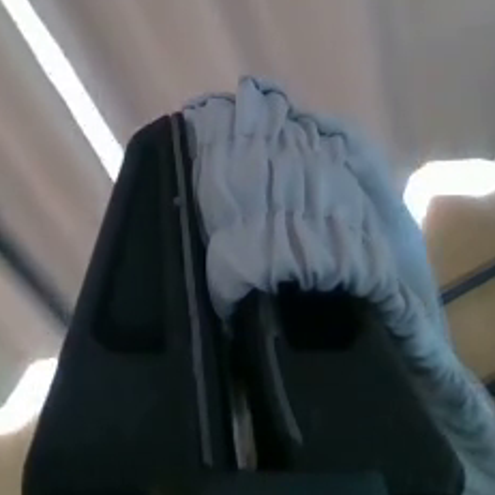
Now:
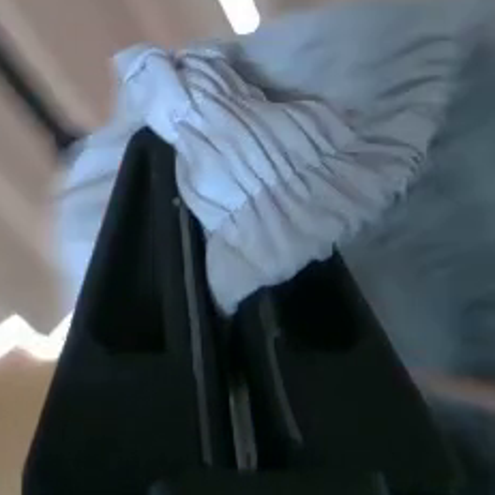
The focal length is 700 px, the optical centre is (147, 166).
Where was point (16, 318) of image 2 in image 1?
out of view
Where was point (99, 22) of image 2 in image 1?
out of view
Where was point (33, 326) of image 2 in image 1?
out of view
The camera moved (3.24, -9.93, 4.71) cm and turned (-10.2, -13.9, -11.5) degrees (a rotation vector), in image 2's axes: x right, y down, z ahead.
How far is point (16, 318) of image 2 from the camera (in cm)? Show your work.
In image 1: out of view, so can't triangulate
Depth ≈ 142.1 cm
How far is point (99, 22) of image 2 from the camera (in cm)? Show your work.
In image 1: out of view, so can't triangulate
Depth ≈ 81.3 cm
